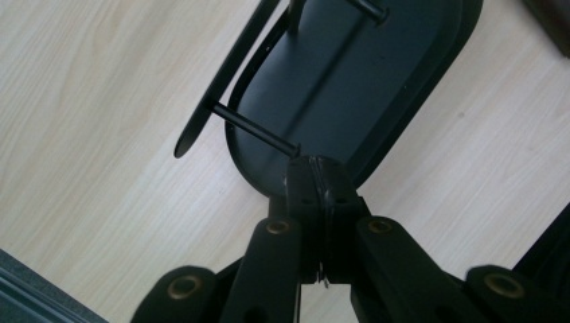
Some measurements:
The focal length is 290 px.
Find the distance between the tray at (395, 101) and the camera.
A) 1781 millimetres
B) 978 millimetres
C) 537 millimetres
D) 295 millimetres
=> D
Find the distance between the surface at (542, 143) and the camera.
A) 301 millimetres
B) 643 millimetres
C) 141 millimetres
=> A
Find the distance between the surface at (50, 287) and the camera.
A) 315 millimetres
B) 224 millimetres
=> A
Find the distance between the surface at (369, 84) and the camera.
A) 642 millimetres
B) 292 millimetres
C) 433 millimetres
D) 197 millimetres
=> B
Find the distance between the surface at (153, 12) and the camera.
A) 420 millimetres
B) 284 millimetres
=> B
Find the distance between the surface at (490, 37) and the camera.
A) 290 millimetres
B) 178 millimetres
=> A
